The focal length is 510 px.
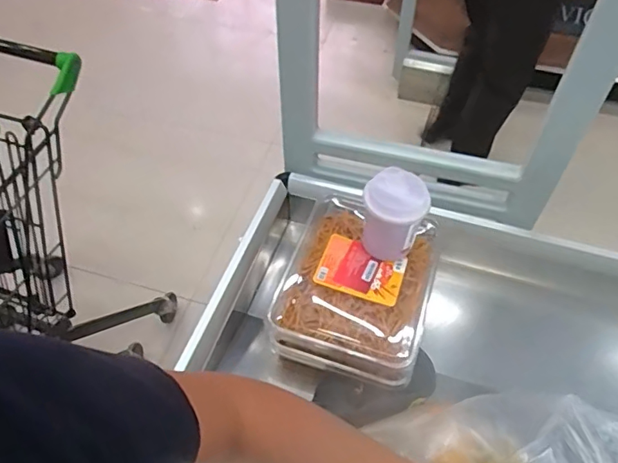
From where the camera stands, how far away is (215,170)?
211.2 centimetres

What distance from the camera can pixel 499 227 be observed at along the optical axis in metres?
0.805

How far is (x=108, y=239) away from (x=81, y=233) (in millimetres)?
98

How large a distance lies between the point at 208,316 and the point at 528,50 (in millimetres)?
1525

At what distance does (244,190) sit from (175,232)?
334 mm

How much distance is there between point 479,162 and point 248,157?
4.956 feet

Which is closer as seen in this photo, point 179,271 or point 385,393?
point 385,393

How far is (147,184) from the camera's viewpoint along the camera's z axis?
2016mm

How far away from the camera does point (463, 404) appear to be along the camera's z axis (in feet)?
1.653

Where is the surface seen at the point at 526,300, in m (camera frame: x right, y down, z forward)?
(0.379, 0.120, 0.879)

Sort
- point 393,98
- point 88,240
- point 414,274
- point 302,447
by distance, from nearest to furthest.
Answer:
point 302,447
point 414,274
point 88,240
point 393,98

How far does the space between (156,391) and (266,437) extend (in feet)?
0.389

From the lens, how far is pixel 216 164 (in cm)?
213.7

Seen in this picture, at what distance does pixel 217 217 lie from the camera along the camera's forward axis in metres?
2.102

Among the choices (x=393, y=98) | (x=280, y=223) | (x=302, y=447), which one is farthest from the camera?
(x=393, y=98)

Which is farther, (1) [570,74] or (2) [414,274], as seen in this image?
(2) [414,274]

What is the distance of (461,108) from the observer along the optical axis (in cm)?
190.3

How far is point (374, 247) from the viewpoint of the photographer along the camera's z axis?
78.4 centimetres

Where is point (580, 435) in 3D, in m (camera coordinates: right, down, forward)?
(0.245, 0.184, 0.455)

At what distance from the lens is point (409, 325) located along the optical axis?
2.315 feet

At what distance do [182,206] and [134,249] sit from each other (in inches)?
10.04

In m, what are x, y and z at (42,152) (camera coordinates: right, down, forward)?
(-0.494, -0.146, 0.938)

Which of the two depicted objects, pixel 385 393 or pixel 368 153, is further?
pixel 368 153
